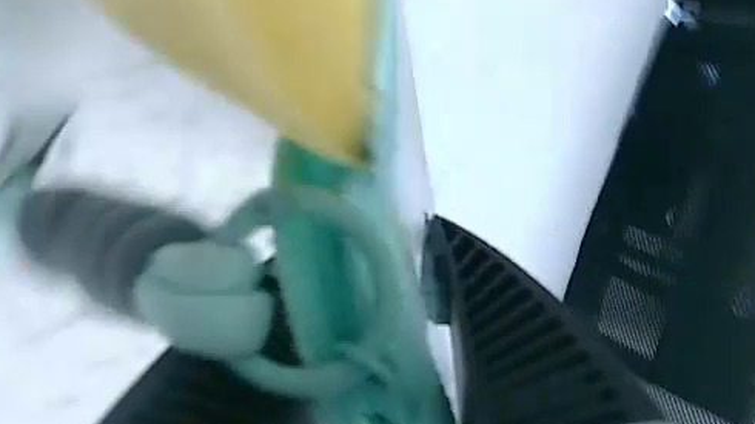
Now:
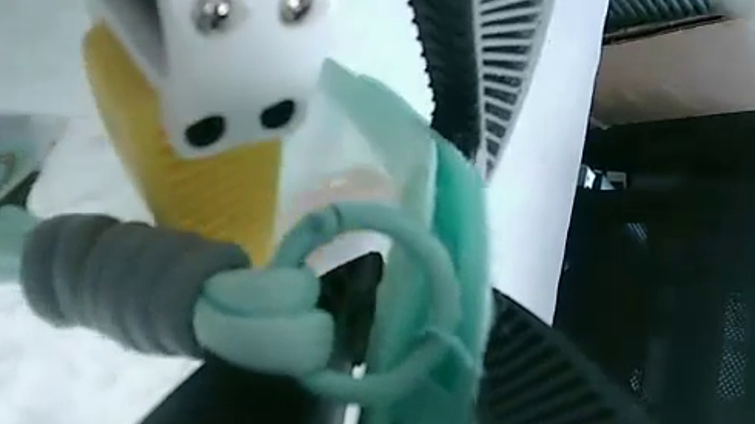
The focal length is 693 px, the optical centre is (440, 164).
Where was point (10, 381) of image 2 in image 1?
out of view
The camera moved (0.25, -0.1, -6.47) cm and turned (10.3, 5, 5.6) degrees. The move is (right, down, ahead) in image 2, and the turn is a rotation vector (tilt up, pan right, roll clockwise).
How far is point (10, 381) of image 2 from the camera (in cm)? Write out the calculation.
Match in image 1: out of view, so can't triangulate
Estimated depth ≈ 24.1 cm
